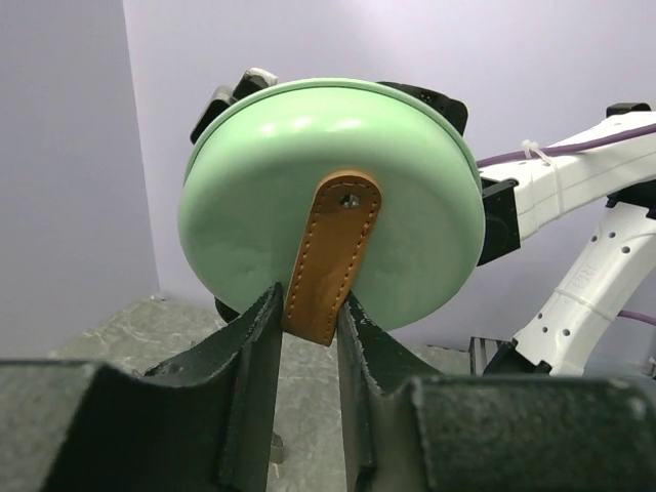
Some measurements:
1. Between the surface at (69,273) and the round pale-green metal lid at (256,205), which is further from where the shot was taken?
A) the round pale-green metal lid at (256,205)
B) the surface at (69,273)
B) the surface at (69,273)
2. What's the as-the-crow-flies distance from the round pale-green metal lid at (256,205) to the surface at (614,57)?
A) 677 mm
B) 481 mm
A) 677 mm
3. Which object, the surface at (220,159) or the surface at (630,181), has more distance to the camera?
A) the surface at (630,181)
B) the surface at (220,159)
A) the surface at (630,181)
